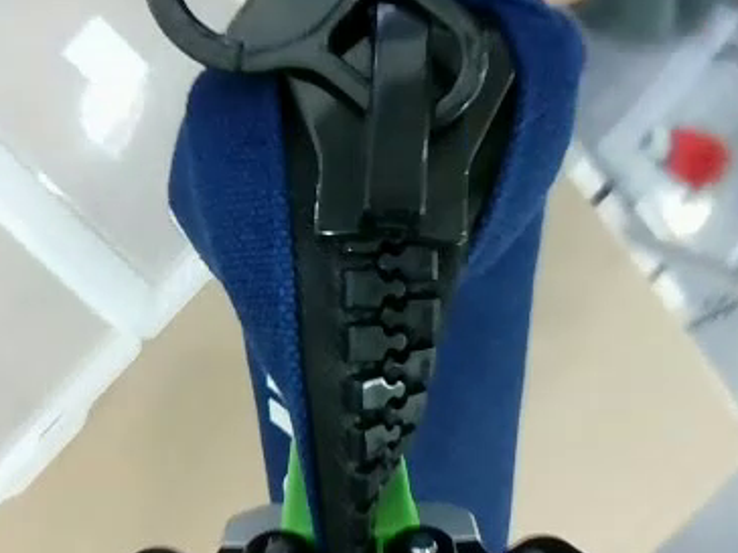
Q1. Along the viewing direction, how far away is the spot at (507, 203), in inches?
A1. ~4 in.

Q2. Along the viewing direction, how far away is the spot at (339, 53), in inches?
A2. ~4 in.

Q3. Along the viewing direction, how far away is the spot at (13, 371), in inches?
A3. ~19 in.

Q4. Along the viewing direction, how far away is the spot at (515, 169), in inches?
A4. ~4 in.

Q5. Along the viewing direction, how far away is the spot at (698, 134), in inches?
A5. ~59 in.

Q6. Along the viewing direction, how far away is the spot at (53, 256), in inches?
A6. ~16 in.

